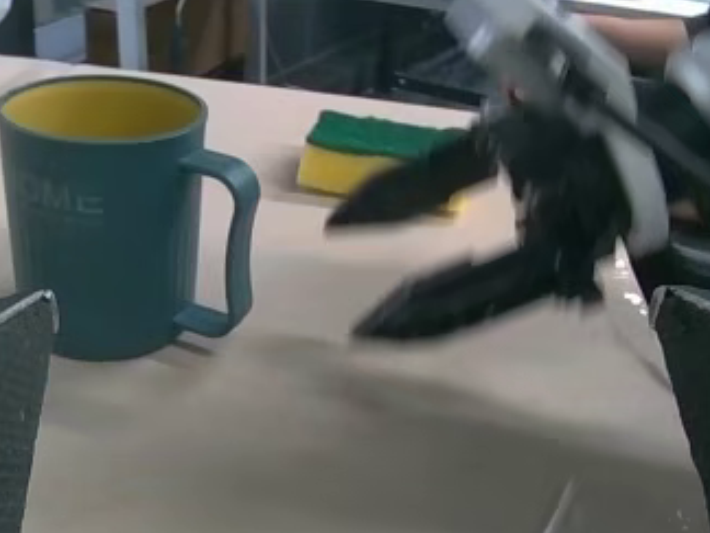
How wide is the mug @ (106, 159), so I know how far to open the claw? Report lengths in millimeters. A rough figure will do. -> 92 mm.
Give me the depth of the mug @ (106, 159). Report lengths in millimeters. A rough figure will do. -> 296 mm.
